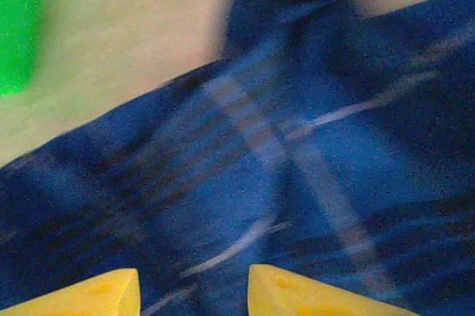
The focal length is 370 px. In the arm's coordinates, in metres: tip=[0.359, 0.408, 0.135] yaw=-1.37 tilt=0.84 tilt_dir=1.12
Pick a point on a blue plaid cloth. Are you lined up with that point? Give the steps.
Blue plaid cloth: pixel (260, 176)
Going straight down, the gripper lands at: (338, 222)
Offset right in the picture ≈ -0.029 m
Offset up in the picture ≈ 0.021 m
Picture right, in the arm's axes = (cos(yaw), sin(yaw)) = (cos(-1.37), sin(-1.37)) = (0.199, -0.980)
Picture up, in the arm's axes = (-sin(yaw), cos(yaw)) = (0.980, 0.199)
Move = offset right × picture right + offset up × picture up = -0.029 × (0.199, -0.980) + 0.021 × (0.980, 0.199) = (0.015, 0.033) m
Goal = tip + move = (0.359, 0.408) + (0.015, 0.033) = (0.374, 0.441) m
Length of the move = √(0.015² + 0.033²) = 0.036 m
Lined up (within 0.02 m)? 0.036 ≥ 0.02, so no
